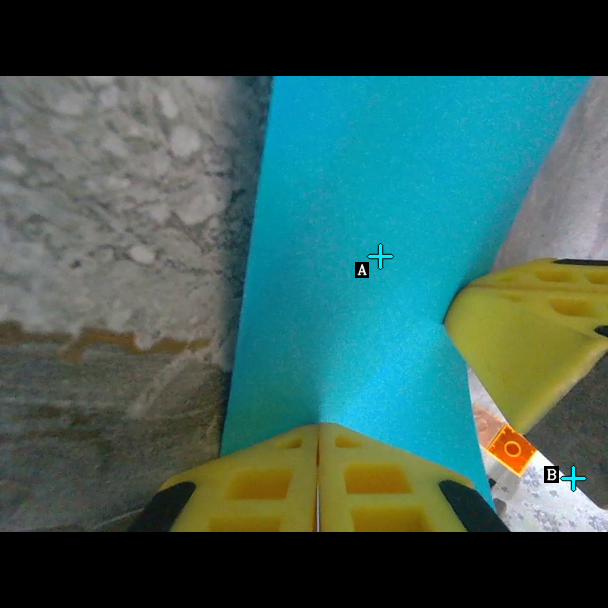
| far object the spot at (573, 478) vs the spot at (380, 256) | spot at (573, 478) |
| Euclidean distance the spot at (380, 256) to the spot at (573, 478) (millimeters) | 84 |
